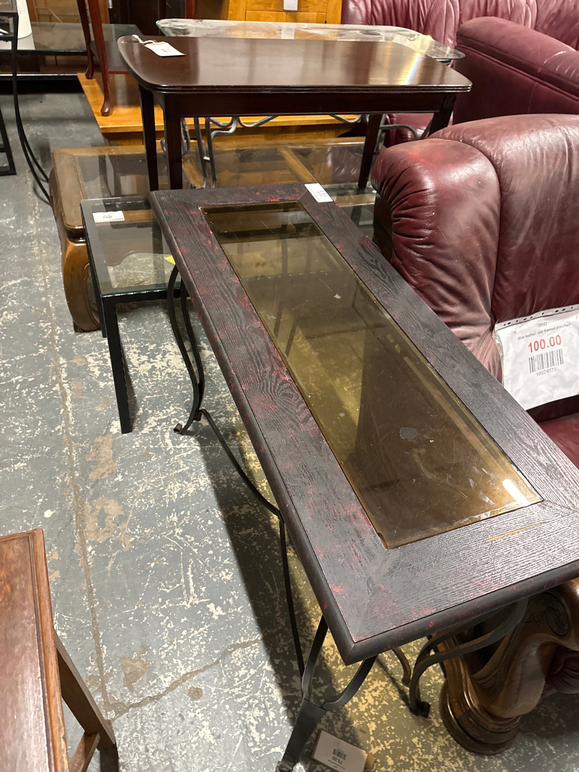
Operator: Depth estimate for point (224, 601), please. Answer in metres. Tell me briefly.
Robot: The distance between the lens and point (224, 601) is 1.57m.
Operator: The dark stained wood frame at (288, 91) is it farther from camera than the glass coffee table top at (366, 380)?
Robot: yes
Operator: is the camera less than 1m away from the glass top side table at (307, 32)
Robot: no
